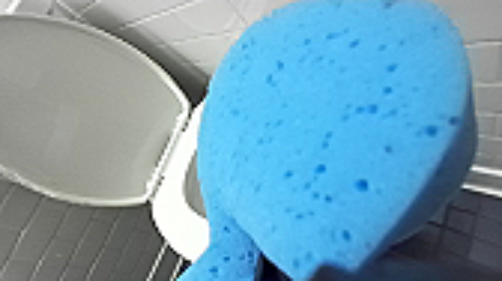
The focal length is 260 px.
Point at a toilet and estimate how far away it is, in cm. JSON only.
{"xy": [100, 121], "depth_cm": 59.1}
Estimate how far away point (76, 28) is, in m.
0.51
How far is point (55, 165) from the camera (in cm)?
54.1
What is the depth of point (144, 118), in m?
0.64
